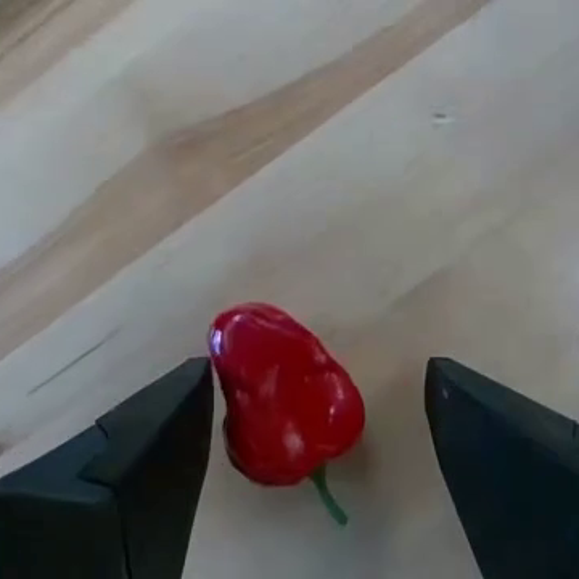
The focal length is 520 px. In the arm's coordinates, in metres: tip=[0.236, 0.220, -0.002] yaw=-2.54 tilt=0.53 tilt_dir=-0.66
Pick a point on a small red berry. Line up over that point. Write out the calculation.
Small red berry: at (287, 399)
Where the gripper would land: (326, 384)
Offset right in the picture ≈ -0.005 m
Offset up in the picture ≈ -0.002 m
Picture right, in the arm's axes = (cos(yaw), sin(yaw)) = (cos(-2.54), sin(-2.54)) = (-0.824, -0.566)
Picture up, in the arm's axes = (-sin(yaw), cos(yaw)) = (0.566, -0.824)
Move = offset right * picture right + offset up * picture up = -0.005 * (-0.824, -0.566) + (-0.002) * (0.566, -0.824) = (0.003, 0.004) m
Target = tip + move = (0.236, 0.220) + (0.003, 0.004) = (0.239, 0.224) m
Length of the move = sqrt(0.003^2 + 0.004^2) = 0.005 m
Lined up before the move (within 0.02 m)? 0.005 < 0.02, so yes
